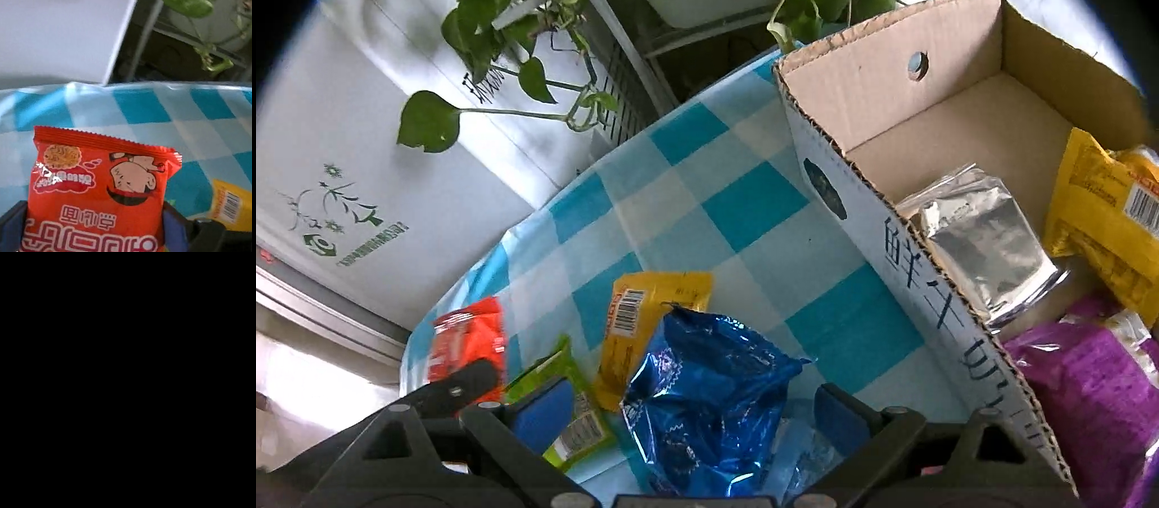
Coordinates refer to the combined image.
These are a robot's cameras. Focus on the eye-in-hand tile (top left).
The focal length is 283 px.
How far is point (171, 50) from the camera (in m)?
0.72
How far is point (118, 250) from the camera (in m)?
0.12
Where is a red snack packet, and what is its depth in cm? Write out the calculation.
Location: (100, 203)
Opposite edges: (27, 205), (162, 228)
Size in pixels = √((162 − 27)² + (228 − 205)²) = 137 px
Physical size ≈ 6.7 cm
Distance from the camera = focal length × physical size ÷ size in pixels = 283 × 6.7 ÷ 137 = 13.8 cm
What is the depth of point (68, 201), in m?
0.14
